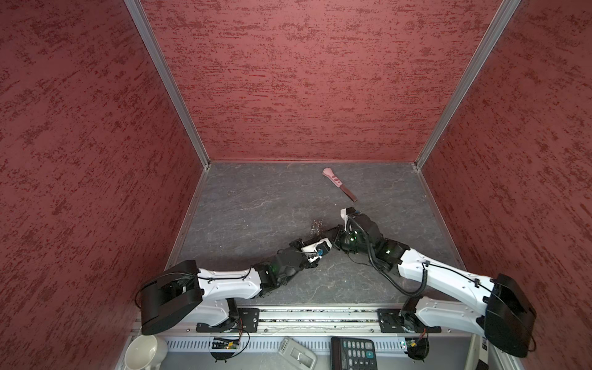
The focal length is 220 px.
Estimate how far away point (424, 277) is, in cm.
49.1
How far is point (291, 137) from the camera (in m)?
1.147
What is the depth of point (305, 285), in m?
0.830
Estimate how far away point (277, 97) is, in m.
0.974
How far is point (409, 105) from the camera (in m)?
1.011
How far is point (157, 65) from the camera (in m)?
0.852
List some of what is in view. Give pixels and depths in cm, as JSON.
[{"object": "grey plastic device", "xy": [289, 348], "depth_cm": 67.4}, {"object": "aluminium front rail", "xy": [274, 321], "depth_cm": 76.4}, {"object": "pink handled knife", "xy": [327, 172], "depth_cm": 115.1}]
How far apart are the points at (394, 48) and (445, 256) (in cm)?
83.6
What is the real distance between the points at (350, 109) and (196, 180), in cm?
87.1
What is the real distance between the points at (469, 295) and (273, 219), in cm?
73.5
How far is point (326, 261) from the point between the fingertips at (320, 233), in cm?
17.0
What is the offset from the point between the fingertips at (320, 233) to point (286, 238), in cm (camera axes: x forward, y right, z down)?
16.5, -12.9, 5.7
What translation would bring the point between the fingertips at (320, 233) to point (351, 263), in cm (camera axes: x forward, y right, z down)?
10.3, 13.2, 14.2
